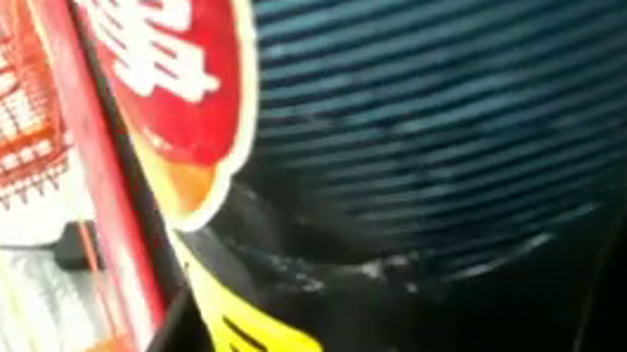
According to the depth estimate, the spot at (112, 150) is 33 centimetres from the camera.
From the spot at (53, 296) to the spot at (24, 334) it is 8 centimetres.
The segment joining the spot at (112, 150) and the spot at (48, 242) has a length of 115 centimetres.
